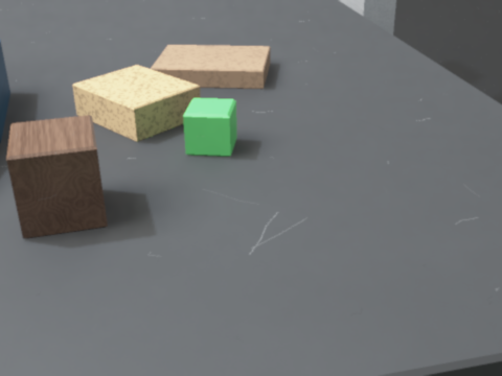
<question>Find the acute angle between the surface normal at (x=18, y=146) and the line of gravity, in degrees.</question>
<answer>0</answer>
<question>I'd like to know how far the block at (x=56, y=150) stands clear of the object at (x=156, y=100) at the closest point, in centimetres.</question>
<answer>6.1</answer>
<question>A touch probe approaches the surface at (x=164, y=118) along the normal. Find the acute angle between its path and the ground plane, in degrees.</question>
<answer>0</answer>
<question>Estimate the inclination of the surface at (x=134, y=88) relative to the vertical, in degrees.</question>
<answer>90</answer>
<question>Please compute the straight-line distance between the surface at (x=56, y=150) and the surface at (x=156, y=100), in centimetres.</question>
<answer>12.2</answer>
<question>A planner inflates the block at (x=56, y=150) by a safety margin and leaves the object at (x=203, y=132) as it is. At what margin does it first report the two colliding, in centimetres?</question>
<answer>5.8</answer>
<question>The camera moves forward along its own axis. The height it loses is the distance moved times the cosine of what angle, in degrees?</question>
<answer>62</answer>
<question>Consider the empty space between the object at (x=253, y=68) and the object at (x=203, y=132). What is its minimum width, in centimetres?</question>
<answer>8.9</answer>
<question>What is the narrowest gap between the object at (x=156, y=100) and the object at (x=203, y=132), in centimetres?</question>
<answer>2.1</answer>
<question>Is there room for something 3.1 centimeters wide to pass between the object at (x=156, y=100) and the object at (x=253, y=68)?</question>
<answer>no</answer>
